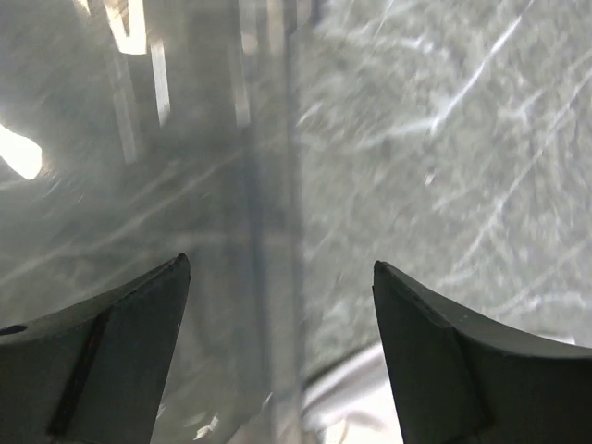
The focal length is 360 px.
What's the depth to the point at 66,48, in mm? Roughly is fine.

169mm

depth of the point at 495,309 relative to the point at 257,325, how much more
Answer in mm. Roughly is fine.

104mm

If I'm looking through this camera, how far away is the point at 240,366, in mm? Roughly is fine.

274mm

